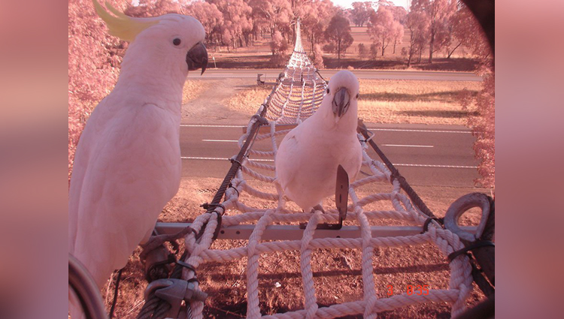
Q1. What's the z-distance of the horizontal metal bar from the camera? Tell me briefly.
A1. Relative to the camera, the horizontal metal bar sits at a depth of 0.667 m.

